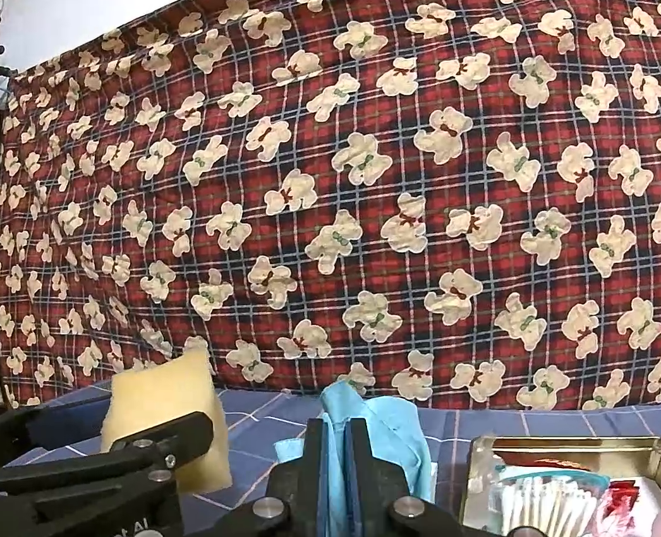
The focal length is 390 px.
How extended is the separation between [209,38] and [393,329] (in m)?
0.548

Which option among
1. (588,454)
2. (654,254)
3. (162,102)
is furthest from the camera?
(162,102)

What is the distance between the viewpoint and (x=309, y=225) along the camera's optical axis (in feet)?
1.681

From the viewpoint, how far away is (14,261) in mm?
753

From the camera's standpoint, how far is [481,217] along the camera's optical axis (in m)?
0.462

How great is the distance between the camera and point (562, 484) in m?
0.146

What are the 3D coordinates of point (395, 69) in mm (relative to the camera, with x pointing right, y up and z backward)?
(87, 279, -484)

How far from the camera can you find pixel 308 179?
0.512 m

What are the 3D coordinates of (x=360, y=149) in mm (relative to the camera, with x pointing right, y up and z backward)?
(38, 156, -490)

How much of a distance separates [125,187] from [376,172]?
0.432 m

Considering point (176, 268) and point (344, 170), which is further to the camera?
point (176, 268)

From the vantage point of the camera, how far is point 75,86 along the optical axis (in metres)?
0.660

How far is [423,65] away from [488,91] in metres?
0.095

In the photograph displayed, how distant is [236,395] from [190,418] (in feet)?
1.446

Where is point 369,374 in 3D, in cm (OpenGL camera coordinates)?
(5.5, -14.5, -51.9)

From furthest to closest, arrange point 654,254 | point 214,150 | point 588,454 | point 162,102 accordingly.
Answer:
point 162,102 > point 214,150 > point 654,254 > point 588,454

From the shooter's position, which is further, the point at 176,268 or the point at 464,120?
the point at 176,268

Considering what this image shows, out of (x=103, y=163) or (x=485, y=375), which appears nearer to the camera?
(x=485, y=375)

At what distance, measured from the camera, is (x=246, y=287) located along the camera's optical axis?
1.797 feet

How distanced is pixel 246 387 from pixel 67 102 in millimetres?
761

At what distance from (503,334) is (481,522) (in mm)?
345

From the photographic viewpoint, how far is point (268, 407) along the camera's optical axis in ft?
1.652

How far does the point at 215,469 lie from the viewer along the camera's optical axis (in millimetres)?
148
